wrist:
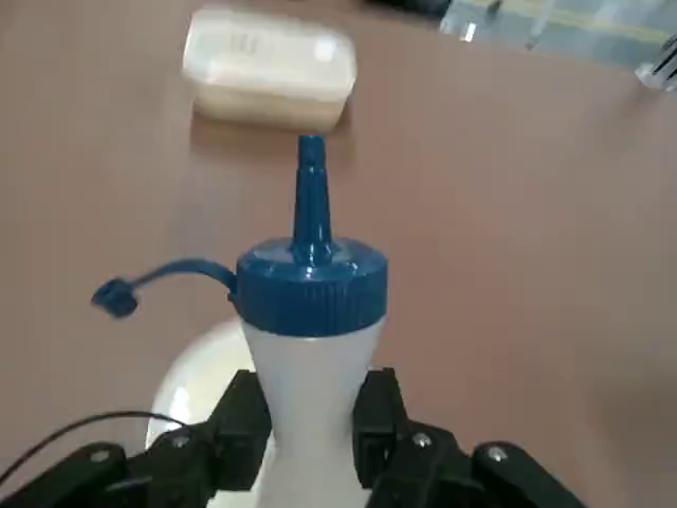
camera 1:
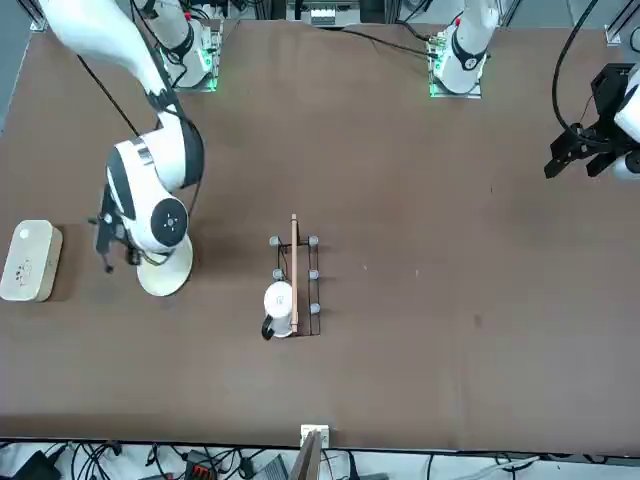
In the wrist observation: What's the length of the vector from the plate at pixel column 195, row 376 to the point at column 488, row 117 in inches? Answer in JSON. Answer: {"result_in": 21.7}
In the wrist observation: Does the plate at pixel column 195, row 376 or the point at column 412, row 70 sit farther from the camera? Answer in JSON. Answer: {"result": "point at column 412, row 70"}
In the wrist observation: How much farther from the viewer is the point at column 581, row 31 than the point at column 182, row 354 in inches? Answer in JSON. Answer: {"result_in": 91.2}
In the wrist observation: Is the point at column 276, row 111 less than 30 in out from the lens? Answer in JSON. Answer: {"result": true}
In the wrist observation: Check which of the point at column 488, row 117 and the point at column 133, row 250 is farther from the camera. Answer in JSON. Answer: {"result": "point at column 488, row 117"}
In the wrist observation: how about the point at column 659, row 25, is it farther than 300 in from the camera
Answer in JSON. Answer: {"result": false}
